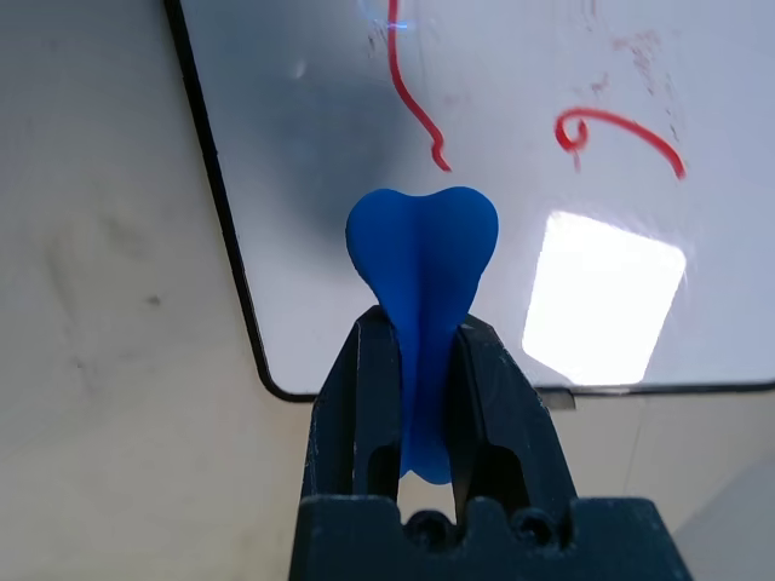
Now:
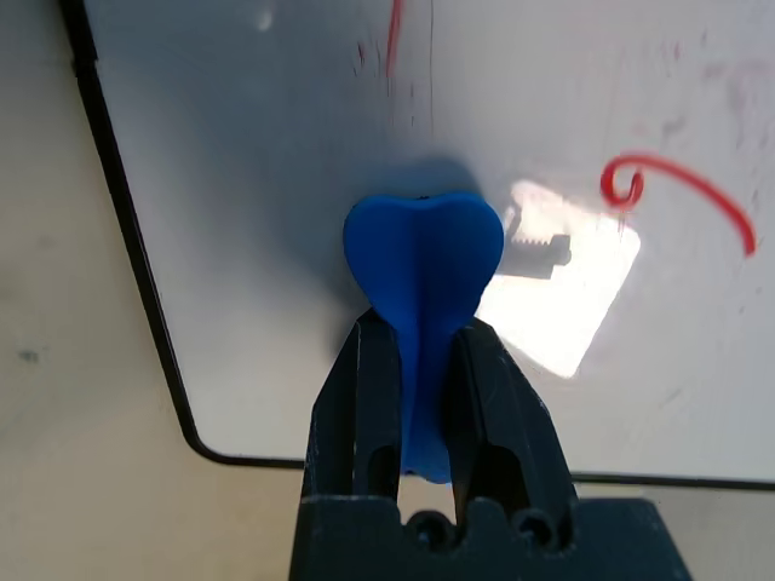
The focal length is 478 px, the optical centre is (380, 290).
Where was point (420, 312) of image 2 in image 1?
moved
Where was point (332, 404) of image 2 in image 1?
on the gripper
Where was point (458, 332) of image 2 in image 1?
on the gripper
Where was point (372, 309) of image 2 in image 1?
on the gripper
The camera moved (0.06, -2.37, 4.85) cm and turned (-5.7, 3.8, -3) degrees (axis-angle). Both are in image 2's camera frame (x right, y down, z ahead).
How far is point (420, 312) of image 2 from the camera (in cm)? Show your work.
In image 1: it moved, so can't triangulate
Depth by eye ≈ 10.6 cm
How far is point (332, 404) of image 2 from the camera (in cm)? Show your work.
In image 1: it moves with the camera, so can't triangulate
Depth by eye ≈ 8.7 cm
